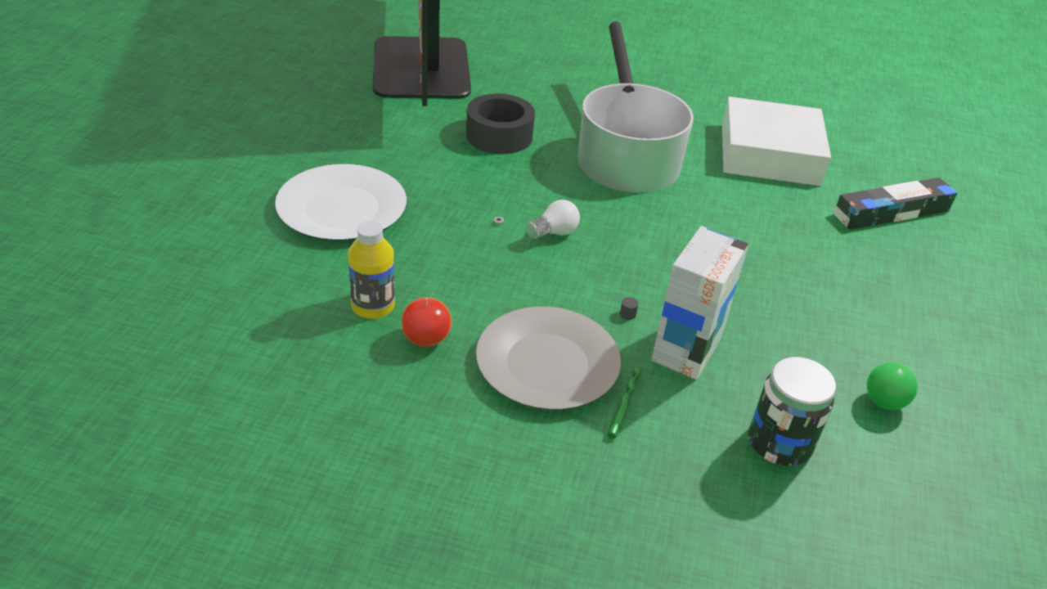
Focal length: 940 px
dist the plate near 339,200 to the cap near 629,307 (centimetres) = 45.9
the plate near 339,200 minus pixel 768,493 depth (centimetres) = 34.4
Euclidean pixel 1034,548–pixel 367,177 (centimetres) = 97.7
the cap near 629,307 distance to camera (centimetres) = 120.2
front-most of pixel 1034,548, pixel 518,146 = pixel 1034,548
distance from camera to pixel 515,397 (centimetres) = 107.7
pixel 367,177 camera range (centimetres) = 139.7
